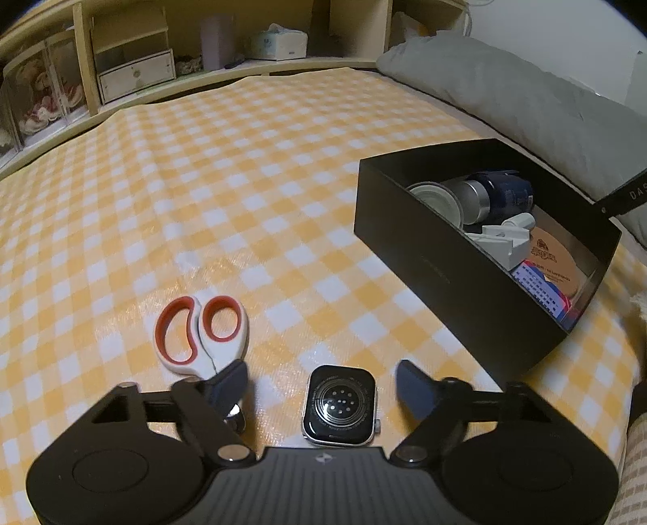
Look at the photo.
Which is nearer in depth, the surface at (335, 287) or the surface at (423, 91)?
surface at (335, 287)
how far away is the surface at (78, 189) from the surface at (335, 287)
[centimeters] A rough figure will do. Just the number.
33
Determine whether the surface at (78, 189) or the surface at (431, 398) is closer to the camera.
surface at (431, 398)
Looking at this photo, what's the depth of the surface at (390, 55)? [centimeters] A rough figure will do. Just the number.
55
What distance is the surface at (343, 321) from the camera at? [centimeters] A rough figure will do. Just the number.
19
